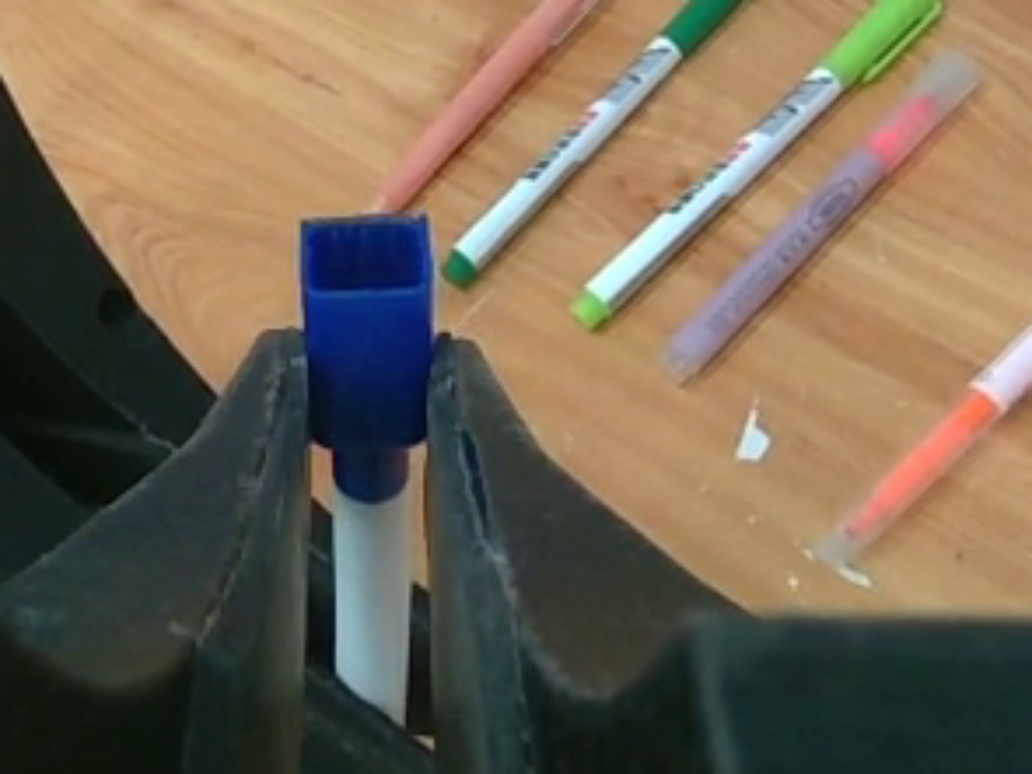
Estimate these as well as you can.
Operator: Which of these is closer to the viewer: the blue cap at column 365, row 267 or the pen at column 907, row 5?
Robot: the blue cap
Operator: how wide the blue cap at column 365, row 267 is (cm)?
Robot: about 1cm
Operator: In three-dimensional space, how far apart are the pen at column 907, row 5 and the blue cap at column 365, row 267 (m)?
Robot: about 0.30m
